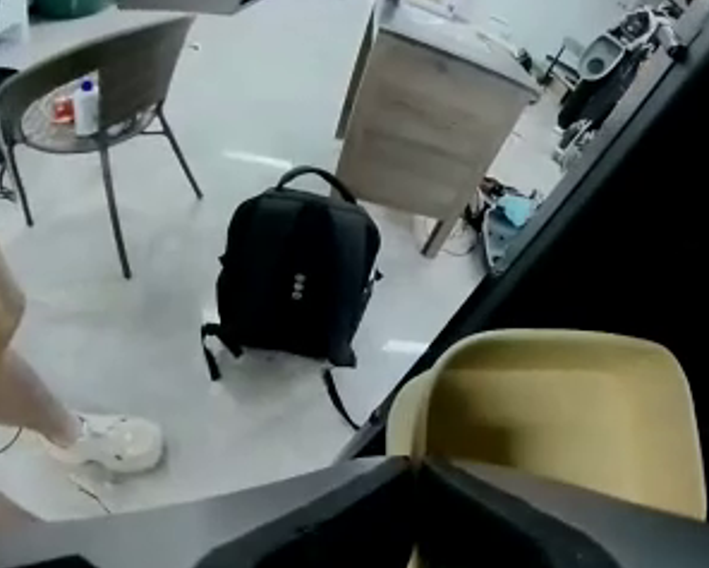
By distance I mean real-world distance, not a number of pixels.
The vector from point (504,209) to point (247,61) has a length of 2.0 m.
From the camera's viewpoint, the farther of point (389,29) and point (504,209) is point (504,209).
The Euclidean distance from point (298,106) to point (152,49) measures 1.3 m.
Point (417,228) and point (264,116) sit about 1.1 m from each other.
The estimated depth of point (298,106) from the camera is 2.0 m.
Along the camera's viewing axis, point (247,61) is 2.2 m out.
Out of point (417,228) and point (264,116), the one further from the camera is point (264,116).
